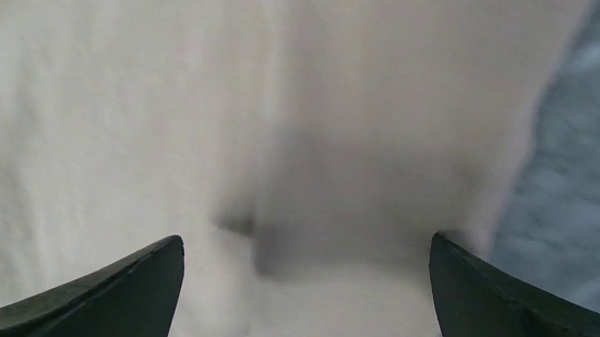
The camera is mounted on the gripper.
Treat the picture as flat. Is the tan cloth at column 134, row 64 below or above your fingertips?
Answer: Above.
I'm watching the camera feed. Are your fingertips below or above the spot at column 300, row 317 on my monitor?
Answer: Above.
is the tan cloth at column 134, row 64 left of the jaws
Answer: Yes.
